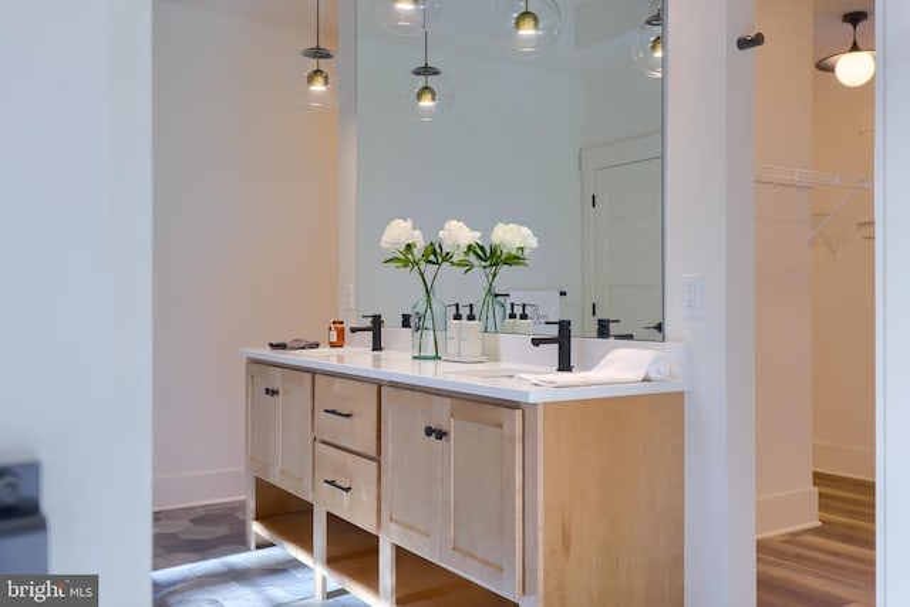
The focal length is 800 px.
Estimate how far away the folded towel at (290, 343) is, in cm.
336.7
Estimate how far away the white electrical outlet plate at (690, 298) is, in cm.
226.2
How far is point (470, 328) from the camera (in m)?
2.830
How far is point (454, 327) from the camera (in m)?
2.887
